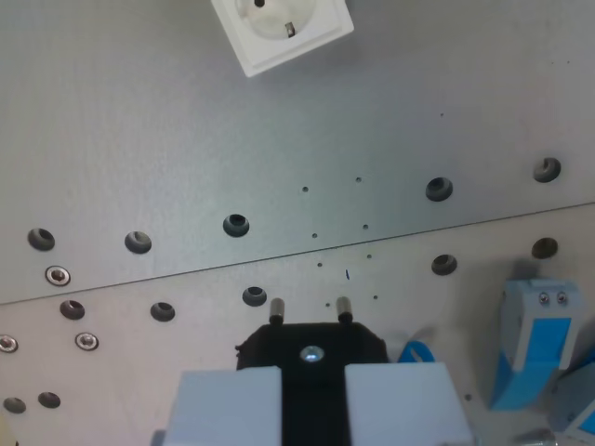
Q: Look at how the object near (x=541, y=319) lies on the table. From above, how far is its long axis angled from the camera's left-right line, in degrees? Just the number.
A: 89
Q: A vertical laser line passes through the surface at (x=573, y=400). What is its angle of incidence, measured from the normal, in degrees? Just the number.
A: 80
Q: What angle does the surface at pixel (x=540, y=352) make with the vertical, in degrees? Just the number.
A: 87
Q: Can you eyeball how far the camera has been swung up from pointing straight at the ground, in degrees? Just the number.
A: 27
